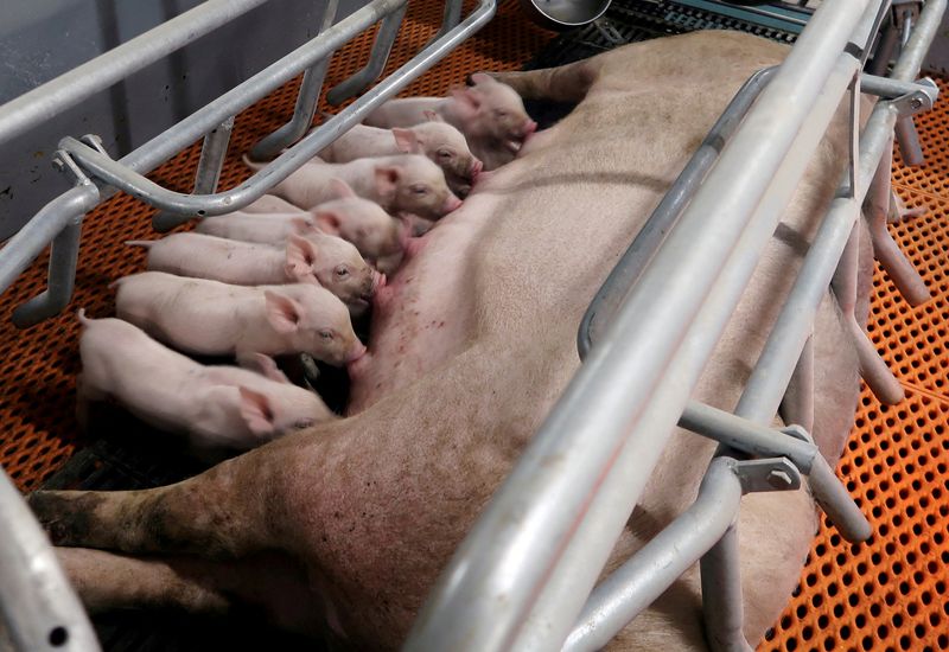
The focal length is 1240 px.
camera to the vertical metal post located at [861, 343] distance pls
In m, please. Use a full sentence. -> Seen from the camera, the vertical metal post located at [861, 343] lies at a depth of 1.94 m.
